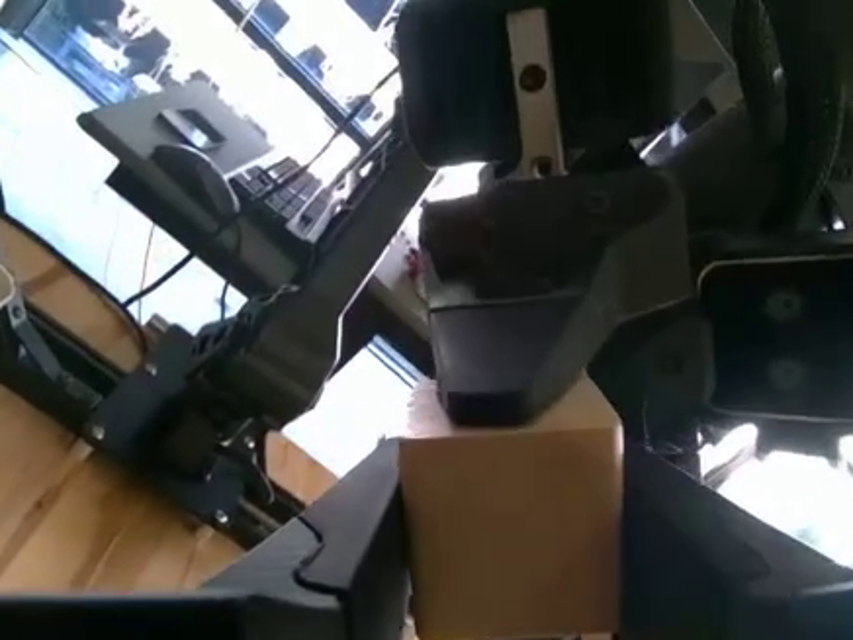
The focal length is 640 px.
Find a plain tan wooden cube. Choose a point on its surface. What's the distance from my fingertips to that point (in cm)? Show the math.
Where the fingertips would meet: pixel (504, 461), depth ≈ 10.9 cm
Plain tan wooden cube: pixel (511, 490), depth ≈ 8.3 cm
Forward = object depth - fingertip depth = 8.3 - 10.9 = -2.6 cm
Right of the fingertips ≈ -0.2 cm
Down from the fingertips ≈ -0.1 cm
Total distance = sqrt(forward^2 + right^2 + down^2) = sqrt((-2.6)^2 + (-0.2)^2 + (-0.1)^2) = 2.6 cm
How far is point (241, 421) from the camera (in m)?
0.481
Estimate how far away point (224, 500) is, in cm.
48.4
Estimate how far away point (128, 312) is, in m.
0.603
